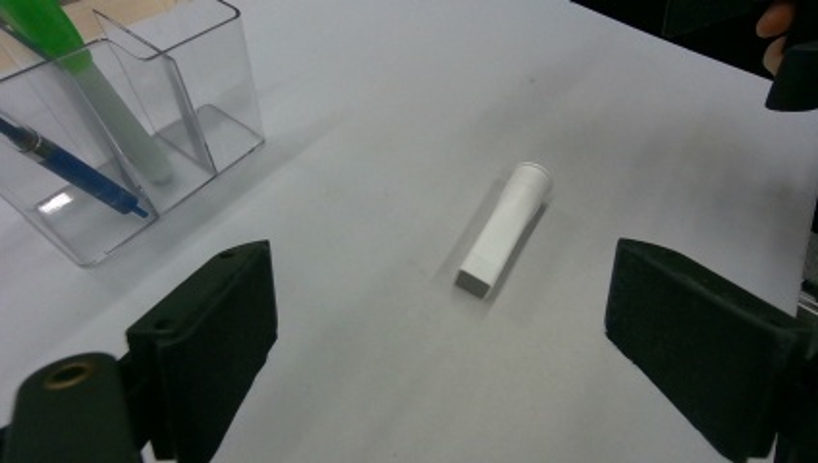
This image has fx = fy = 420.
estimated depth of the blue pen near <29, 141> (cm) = 15.8
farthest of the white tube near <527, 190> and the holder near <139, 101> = white tube
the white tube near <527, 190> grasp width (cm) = 1.9
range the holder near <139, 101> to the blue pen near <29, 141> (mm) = 44
